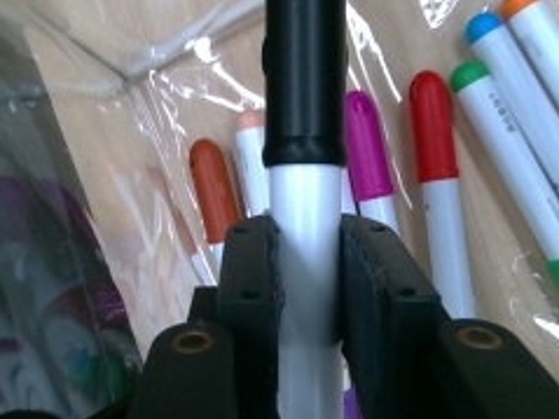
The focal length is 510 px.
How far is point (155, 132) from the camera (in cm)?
24.1
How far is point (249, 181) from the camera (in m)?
0.223
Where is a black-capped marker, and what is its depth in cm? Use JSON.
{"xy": [302, 69], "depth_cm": 9.8}
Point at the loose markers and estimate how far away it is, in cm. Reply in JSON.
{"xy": [527, 162], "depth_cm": 20.5}
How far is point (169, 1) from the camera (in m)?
0.238
